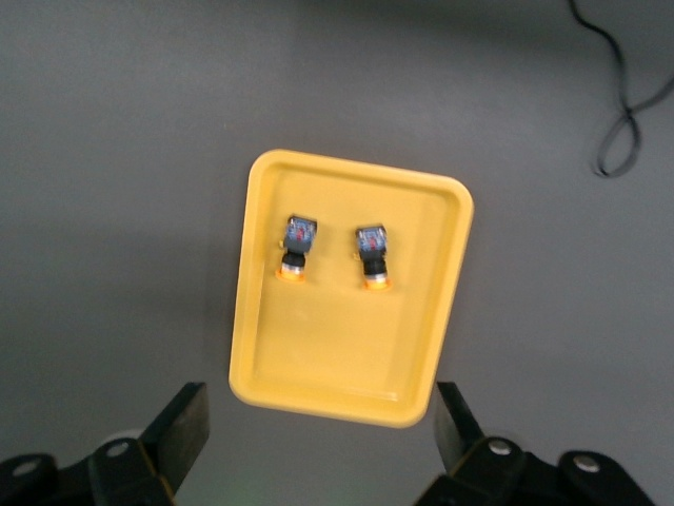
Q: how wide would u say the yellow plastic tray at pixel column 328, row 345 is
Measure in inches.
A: 10.5
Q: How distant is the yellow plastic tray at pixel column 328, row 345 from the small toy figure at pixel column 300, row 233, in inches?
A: 6.6
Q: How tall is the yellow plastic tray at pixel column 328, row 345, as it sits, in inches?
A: 1.3
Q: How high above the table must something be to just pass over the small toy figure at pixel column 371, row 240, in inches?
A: 1.4
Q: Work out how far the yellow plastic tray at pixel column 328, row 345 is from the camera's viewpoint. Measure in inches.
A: 21.9
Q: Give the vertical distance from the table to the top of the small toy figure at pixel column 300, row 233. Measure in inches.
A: 1.5
